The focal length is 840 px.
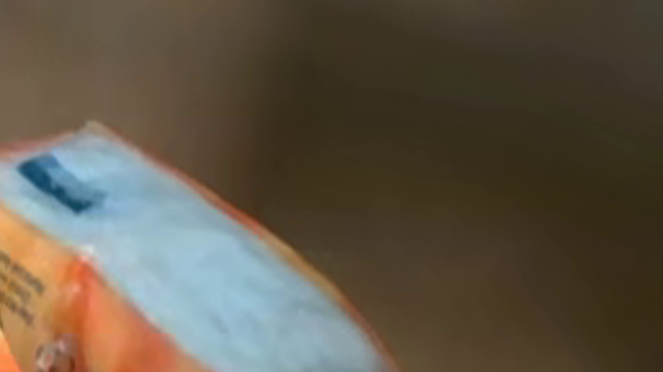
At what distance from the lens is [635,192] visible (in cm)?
25.2

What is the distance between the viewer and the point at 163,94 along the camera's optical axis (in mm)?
226

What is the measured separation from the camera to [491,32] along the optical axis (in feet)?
0.822

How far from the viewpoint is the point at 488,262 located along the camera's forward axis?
0.785 feet

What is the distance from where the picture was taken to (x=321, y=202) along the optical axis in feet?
0.758

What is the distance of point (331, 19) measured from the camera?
240 mm

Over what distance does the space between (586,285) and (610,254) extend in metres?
0.011

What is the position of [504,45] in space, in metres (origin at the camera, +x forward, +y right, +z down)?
(0.251, 0.047, -0.039)

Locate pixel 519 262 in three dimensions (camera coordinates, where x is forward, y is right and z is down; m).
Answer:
(0.241, 0.050, 0.021)

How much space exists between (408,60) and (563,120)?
0.046 meters

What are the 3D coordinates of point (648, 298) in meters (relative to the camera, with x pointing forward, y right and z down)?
(0.248, 0.085, 0.031)

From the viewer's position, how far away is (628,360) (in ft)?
0.800

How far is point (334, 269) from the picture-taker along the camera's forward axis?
0.751 feet

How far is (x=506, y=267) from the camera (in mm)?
240
